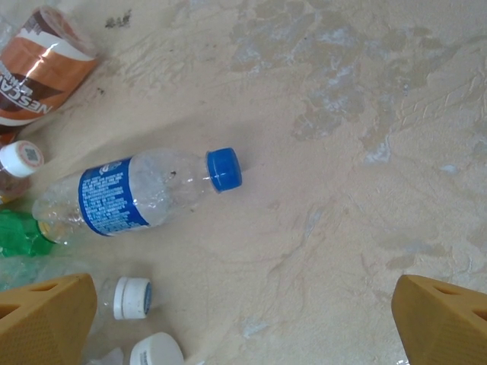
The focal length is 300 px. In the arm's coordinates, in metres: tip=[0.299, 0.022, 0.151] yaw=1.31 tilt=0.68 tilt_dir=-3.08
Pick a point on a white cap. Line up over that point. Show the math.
White cap: at (160, 349)
Going straight down, the gripper lands at: (290, 256)
Error right in the image ≈ -0.090 m
Error up in the image ≈ -0.064 m
Image right, in the arm's axes = (cos(yaw), sin(yaw)) = (cos(1.31), sin(1.31)) = (0.258, 0.966)
Image up, in the arm's axes = (-sin(yaw), cos(yaw)) = (-0.966, 0.258)
Move = error right × image right + error up × image up = -0.090 × (0.258, 0.966) + (-0.064) × (-0.966, 0.258) = (0.039, -0.103) m
New position = tip + move = (0.299, 0.022) + (0.039, -0.103) = (0.338, -0.081) m
Distance to move = √(0.039² + (-0.103)²) = 0.110 m
Lined up before moving (within 0.02 m)? 0.110 ≥ 0.02, so no
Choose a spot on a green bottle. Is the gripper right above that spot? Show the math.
Green bottle: at (23, 239)
Going straight down, the gripper lands at: (290, 256)
Error right in the image ≈ -0.226 m
Error up in the image ≈ 0.010 m
Image right, in the arm's axes = (cos(yaw), sin(yaw)) = (cos(1.31), sin(1.31)) = (0.258, 0.966)
Image up, in the arm's axes = (-sin(yaw), cos(yaw)) = (-0.966, 0.258)
Move = error right × image right + error up × image up = -0.226 × (0.258, 0.966) + 0.010 × (-0.966, 0.258) = (-0.068, -0.216) m
New position = tip + move = (0.299, 0.022) + (-0.068, -0.216) = (0.231, -0.194) m
Distance to move = √((-0.068)² + (-0.216)²) = 0.226 m
Lined up (within 0.02 m)? 0.226 ≥ 0.02, so no
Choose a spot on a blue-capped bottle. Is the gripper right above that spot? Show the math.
Blue-capped bottle: at (138, 192)
Going straight down, the gripper lands at: (290, 256)
Error right in the image ≈ -0.097 m
Error up in the image ≈ 0.045 m
Image right, in the arm's axes = (cos(yaw), sin(yaw)) = (cos(1.31), sin(1.31)) = (0.258, 0.966)
Image up, in the arm's axes = (-sin(yaw), cos(yaw)) = (-0.966, 0.258)
Move = error right × image right + error up × image up = -0.097 × (0.258, 0.966) + 0.045 × (-0.966, 0.258) = (-0.068, -0.082) m
New position = tip + move = (0.299, 0.022) + (-0.068, -0.082) = (0.231, -0.060) m
Distance to move = √((-0.068)² + (-0.082)²) = 0.107 m
Lined up (within 0.02 m)? 0.107 ≥ 0.02, so no
